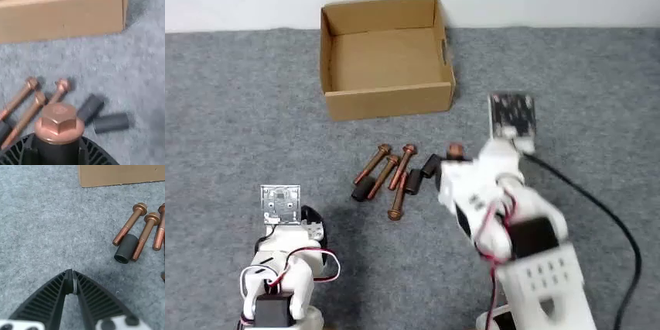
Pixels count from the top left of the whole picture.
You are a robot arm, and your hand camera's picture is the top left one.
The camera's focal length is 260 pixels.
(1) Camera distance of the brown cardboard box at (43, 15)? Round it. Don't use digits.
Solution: twenty-eight centimetres
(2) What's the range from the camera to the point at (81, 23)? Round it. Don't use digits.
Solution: thirty centimetres
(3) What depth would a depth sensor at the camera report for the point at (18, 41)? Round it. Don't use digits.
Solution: thirty-three centimetres
